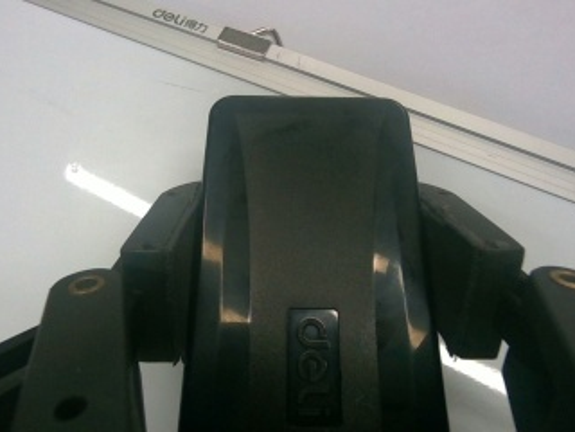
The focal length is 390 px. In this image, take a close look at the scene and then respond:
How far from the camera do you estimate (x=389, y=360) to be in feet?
0.237

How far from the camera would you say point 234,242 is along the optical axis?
82 mm

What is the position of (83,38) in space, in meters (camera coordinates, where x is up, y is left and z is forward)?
(0.066, 0.076, 0.143)

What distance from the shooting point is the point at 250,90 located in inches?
5.30

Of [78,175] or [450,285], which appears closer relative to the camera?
[450,285]

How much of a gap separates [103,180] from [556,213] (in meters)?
0.141

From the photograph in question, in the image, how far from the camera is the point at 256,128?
3.71 inches

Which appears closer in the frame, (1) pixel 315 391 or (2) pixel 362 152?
(1) pixel 315 391

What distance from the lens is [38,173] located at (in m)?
0.122

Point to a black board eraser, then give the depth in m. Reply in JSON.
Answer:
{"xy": [309, 224], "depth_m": 0.083}

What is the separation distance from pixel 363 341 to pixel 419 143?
78mm

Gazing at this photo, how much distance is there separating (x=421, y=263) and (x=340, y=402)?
0.033 m

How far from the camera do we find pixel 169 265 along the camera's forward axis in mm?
68

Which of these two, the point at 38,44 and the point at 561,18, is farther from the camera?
the point at 561,18

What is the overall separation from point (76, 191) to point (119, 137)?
2.2cm

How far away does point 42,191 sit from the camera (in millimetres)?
120

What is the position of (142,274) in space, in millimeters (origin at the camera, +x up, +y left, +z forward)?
(-10, 25, 68)

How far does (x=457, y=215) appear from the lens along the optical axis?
8.1 cm
